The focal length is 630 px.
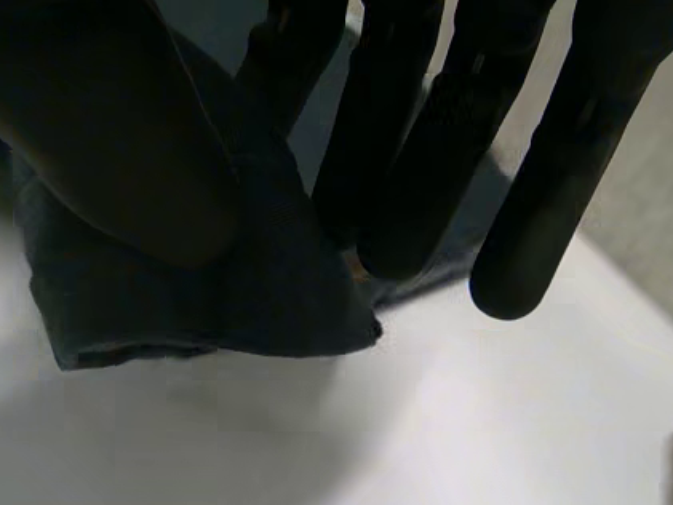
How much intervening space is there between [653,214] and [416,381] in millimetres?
426

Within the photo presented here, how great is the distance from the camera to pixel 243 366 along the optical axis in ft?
0.652

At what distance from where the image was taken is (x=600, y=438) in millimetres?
315

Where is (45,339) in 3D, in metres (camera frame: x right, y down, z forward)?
(-0.077, 0.023, 0.162)

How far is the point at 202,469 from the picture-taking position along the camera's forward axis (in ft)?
0.530

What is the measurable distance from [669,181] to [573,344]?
10.50 inches

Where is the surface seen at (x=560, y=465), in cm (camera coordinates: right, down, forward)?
(9.8, 9.3, 27.1)

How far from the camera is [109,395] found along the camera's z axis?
0.161 meters

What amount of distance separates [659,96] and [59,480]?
1.894 feet

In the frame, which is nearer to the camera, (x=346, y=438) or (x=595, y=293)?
(x=346, y=438)

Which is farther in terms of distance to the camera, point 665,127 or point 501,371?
point 665,127

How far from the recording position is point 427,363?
0.265 meters

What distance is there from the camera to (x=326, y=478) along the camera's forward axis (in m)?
0.185

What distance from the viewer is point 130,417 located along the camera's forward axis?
0.160 meters

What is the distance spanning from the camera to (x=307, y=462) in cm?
18.5

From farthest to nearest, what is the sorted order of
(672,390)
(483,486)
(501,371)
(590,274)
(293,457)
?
(590,274) → (672,390) → (501,371) → (483,486) → (293,457)

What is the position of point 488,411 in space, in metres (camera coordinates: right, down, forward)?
(0.065, 0.068, 0.267)

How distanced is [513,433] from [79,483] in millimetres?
188

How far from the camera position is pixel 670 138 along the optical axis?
564 millimetres

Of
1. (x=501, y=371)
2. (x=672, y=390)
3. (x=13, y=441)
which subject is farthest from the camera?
(x=672, y=390)

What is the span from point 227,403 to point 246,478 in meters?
0.024

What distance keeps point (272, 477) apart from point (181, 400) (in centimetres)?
3.4

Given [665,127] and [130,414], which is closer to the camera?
[130,414]
